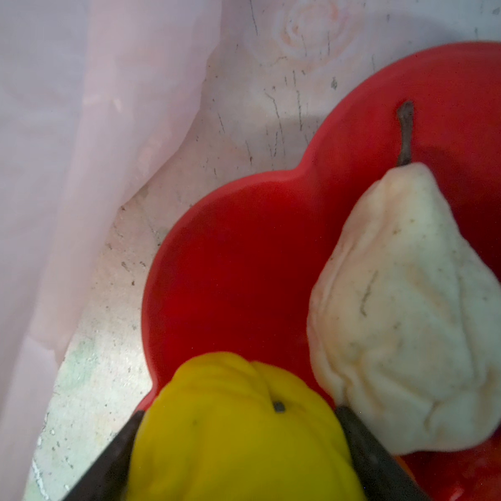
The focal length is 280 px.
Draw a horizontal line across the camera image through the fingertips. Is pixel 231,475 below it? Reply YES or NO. YES
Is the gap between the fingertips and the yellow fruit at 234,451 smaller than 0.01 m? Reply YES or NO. NO
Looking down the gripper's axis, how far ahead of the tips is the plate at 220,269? 3.6 cm
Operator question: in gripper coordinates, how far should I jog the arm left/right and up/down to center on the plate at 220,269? left: 0.6 cm, up: 3.4 cm
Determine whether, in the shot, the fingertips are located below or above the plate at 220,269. below
